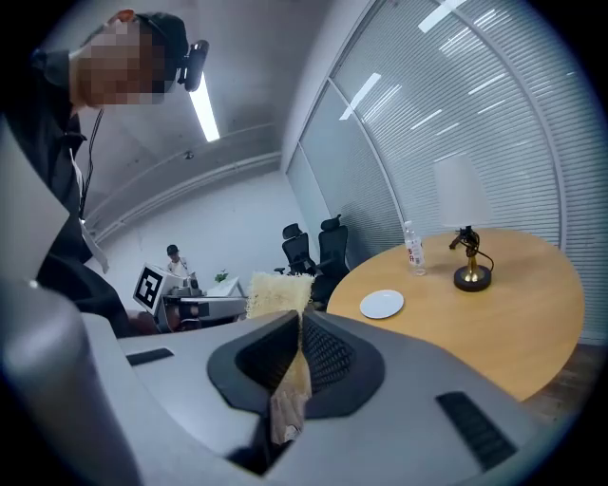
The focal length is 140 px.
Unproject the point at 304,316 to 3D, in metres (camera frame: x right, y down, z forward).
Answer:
(0.000, 0.055, 0.097)

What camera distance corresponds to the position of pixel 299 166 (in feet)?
7.751

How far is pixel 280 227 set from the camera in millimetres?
3139

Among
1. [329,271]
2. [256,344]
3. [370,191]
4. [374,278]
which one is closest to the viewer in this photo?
[256,344]

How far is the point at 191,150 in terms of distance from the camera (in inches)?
77.10

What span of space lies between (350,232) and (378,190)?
0.762 m

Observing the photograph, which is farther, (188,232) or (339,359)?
(188,232)

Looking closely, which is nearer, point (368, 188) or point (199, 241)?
point (368, 188)

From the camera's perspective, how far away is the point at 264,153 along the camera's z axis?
276.6 cm

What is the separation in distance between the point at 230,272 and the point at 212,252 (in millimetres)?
602

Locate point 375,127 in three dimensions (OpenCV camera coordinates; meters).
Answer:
(0.574, -0.916, 0.907)

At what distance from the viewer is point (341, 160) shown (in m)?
1.450

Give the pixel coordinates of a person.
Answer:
(174,255)

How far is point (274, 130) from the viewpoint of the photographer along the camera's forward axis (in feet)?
8.101

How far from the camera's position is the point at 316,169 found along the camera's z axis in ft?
6.388

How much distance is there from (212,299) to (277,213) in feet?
10.013

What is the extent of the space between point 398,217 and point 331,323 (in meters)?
1.334

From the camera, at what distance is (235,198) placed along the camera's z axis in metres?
2.888
